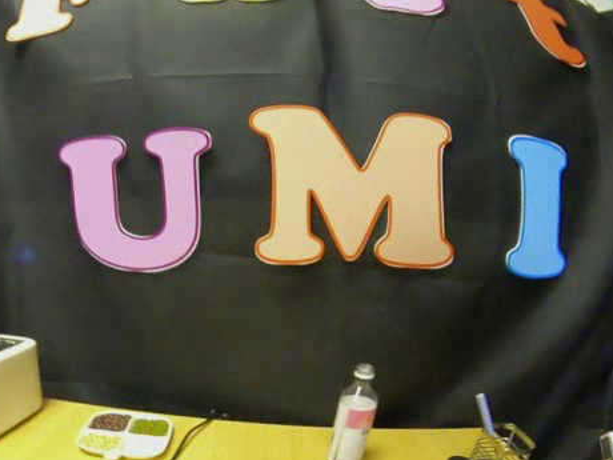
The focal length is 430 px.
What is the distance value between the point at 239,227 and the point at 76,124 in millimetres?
389

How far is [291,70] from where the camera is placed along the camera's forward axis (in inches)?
28.31

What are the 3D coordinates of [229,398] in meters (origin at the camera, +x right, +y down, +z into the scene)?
(-0.130, 0.351, 0.728)

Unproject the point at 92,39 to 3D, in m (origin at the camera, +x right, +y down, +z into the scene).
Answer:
(-0.367, -0.469, 0.723)

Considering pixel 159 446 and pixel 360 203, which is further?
pixel 360 203

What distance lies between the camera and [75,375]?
0.73m

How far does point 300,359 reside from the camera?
728 mm

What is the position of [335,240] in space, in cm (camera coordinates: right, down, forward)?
(4.8, 1.8, 72.3)

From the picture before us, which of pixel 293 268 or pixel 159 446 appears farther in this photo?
pixel 293 268

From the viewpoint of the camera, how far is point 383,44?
2.400 ft

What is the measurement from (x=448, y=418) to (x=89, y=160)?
89.1 centimetres

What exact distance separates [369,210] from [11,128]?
0.72 meters

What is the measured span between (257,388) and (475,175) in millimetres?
595

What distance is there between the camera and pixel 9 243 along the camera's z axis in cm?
72.3

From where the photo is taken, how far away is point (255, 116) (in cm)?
73.1

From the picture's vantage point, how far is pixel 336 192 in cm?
72.1

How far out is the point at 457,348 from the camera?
0.75 m

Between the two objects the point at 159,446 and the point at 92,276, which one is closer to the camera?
the point at 159,446

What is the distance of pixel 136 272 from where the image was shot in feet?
2.40

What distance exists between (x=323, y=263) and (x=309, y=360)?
0.635 feet

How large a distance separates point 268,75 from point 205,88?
11.4 centimetres
